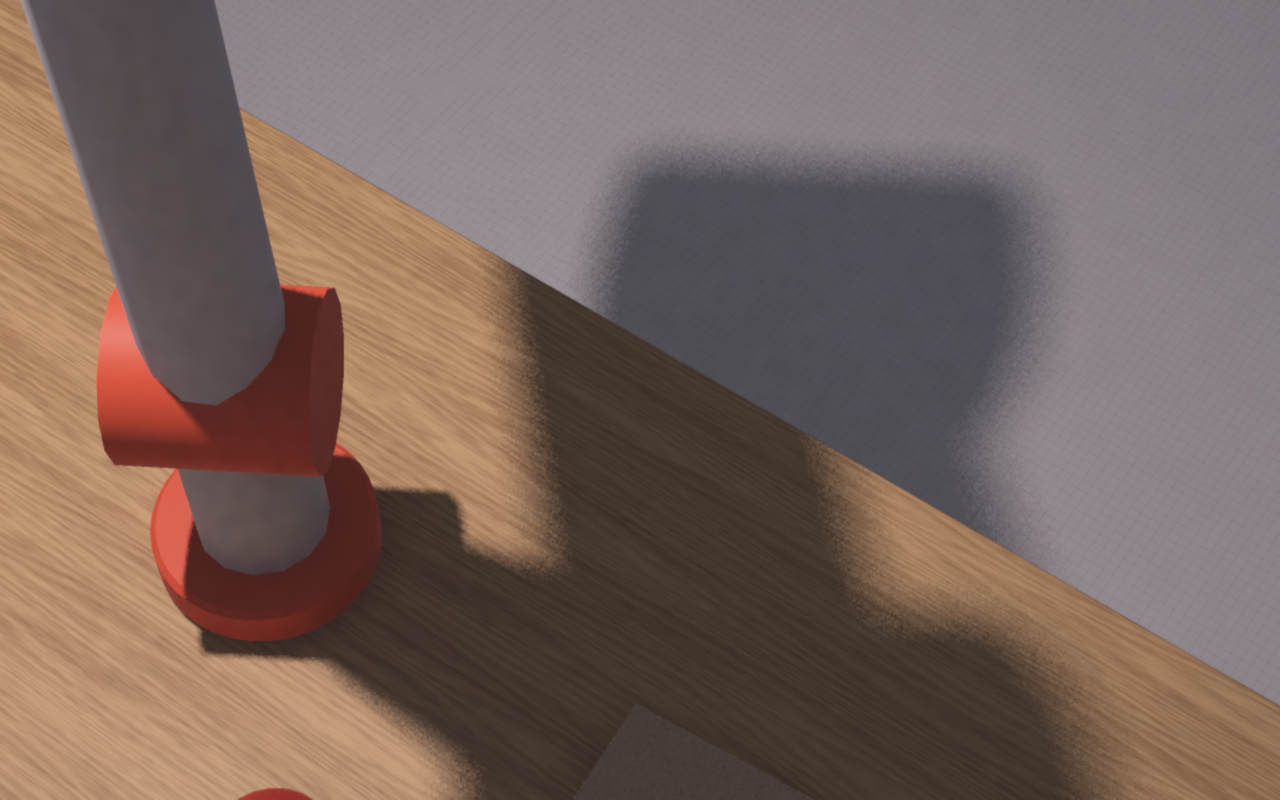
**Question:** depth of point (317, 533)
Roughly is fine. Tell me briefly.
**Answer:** Roughly 1.4 m from the viewpoint.

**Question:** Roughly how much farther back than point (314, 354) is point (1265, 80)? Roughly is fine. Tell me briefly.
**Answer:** 1.3 m more distance.

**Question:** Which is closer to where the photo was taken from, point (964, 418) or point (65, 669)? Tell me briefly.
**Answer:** Going with point (65, 669).

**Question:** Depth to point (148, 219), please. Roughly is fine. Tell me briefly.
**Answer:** Roughly 1.1 m.

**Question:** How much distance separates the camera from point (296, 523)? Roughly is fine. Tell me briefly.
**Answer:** The depth is 1.4 m.

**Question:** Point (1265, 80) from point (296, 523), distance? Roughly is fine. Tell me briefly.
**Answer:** Roughly 1.5 m.

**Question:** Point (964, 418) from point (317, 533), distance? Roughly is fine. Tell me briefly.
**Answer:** 1.0 m

